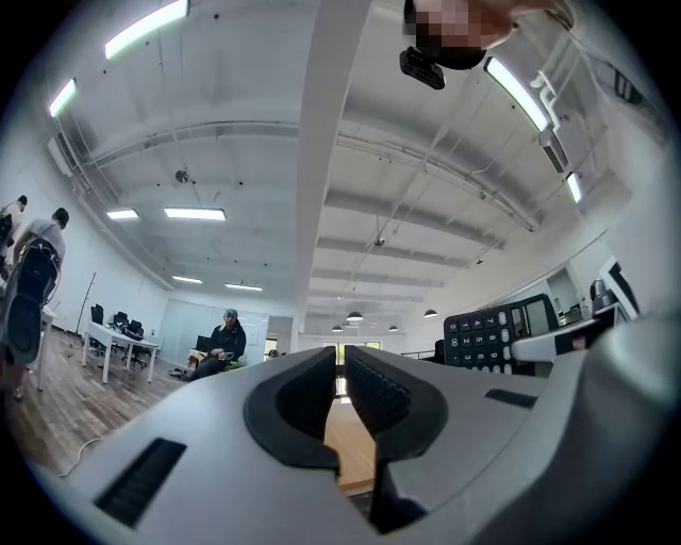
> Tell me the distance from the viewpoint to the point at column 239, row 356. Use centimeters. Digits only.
194.3
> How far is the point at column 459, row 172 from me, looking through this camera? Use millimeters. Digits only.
2047
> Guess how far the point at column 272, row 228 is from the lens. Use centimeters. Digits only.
375.0
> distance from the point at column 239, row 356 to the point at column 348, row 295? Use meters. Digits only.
4.722
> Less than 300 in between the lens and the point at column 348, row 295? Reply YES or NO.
YES
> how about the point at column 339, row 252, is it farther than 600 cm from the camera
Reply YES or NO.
NO
